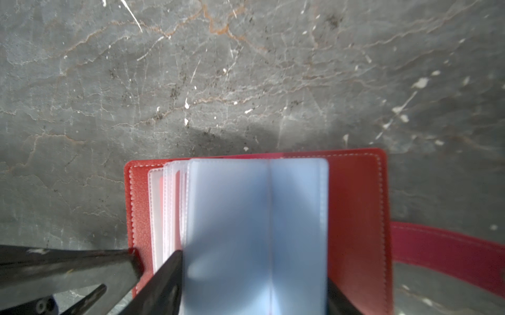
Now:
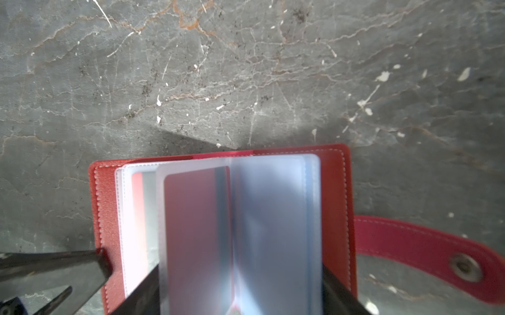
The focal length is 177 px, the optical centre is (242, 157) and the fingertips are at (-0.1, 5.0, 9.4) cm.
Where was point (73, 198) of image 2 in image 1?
[100, 196]
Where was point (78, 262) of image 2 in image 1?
[113, 262]
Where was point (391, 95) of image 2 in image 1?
[429, 102]
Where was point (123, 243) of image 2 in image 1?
[154, 243]
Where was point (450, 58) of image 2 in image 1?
[495, 64]
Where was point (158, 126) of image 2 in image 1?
[185, 128]
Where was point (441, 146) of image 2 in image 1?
[483, 155]
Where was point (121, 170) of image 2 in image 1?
[155, 170]
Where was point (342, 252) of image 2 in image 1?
[378, 259]
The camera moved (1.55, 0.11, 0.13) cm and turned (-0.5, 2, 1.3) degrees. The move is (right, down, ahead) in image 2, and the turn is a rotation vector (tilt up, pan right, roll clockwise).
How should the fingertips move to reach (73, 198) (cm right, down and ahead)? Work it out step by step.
Match in image 1: (100, 196)
Lens distortion: small
Corrected for the turn = (100, 196) rotated by (0.5, -2, -1.3) degrees = (91, 199)
Shift in x = 91 − 73 = 18 px
Pixels from centre = 91 − 242 = -151 px
Depth = (focal length × move right − pixels from centre × move ahead) / shift = (177 × 1.55 − (-151) × 0.13) / 18 = (274.35 − (-19.63)) / 18 = 293.98 / 18 = 16.3 cm
Right of the camera ≈ -15.5 cm
Down from the camera ≈ 3.5 cm
Offset = (right, down, depth) − fingertips = (-15.5, 3.5, 16.3) − (-0.1, 5.0, 9.4) = (-15.4, -1.5, 6.9) cm
Between the fingers? no
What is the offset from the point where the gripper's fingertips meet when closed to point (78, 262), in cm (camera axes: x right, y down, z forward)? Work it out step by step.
Match in image 1: (113, 262)
Lens distortion: small
Corrected for the turn = (113, 262) rotated by (0.5, -2, -1.3) degrees = (106, 266)
Shift in x = 106 − 78 = 28 px
Pixels from centre = 106 − 242 = -136 px
Depth = (focal length × move right − pixels from centre × move ahead) / shift = (177 × 1.55 − (-136) × 0.13) / 28 = (274.35 − (-17.68)) / 28 = 292.03 / 28 = 10.4 cm
Right of the camera ≈ -9.6 cm
Down from the camera ≈ 5.8 cm
Offset = (right, down, depth) − fingertips = (-9.6, 5.8, 10.4) − (-0.1, 5.0, 9.4) = (-9.5, 0.8, 1.0) cm
Between the fingers? no
